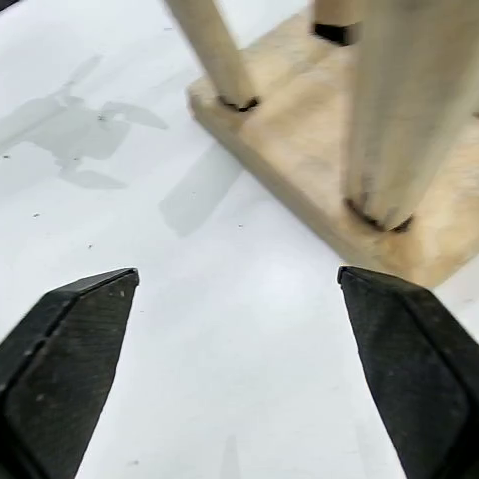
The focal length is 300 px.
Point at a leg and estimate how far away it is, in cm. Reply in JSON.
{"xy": [198, 17], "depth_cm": 16.6}
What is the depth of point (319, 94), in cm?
21.5
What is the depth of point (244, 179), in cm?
22.8
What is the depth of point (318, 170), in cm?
18.8
